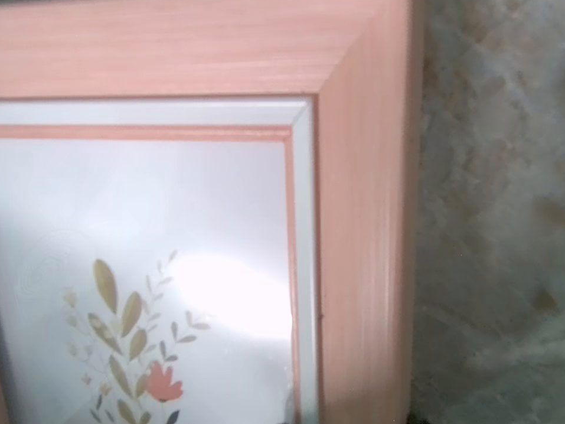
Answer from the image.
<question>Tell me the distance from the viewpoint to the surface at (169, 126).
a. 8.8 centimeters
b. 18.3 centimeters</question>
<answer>a. 8.8 centimeters</answer>
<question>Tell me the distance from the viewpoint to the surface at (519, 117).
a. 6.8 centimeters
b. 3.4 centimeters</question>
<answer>a. 6.8 centimeters</answer>
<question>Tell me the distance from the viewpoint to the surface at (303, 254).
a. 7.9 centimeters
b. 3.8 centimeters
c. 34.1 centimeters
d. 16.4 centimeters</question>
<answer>a. 7.9 centimeters</answer>
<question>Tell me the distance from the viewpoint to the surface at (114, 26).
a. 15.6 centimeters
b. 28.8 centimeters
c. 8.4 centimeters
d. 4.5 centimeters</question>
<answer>c. 8.4 centimeters</answer>
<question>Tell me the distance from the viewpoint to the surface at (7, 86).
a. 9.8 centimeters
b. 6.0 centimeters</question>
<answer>a. 9.8 centimeters</answer>
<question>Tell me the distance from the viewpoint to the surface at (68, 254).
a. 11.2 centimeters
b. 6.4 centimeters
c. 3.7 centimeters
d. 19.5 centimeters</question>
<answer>a. 11.2 centimeters</answer>
